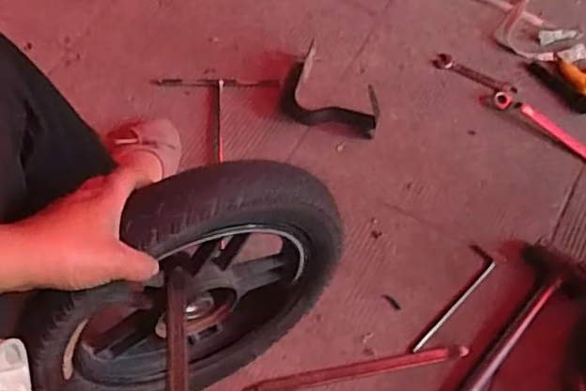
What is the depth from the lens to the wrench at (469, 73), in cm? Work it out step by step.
Edge pixels: (434, 58), (517, 91)
Physical span across the line of sight ~ 14.6 cm
Apparent span = sqrt((517 - 434)**2 + (91 - 58)**2) = 89 px
Focal length ~ 610 px
Distance from the camera = focal length * physical span / apparent span = 610 * 14.6 / 89 = 100.1 cm
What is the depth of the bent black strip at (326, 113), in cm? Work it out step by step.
Edge pixels: (290, 68), (374, 135)
Physical span across the line of sight ~ 16.3 cm
Apparent span = sqrt((374 - 290)**2 + (135 - 68)**2) = 107 px
Distance from the camera = focal length * physical span / apparent span = 610 * 16.3 / 107 = 92.9 cm
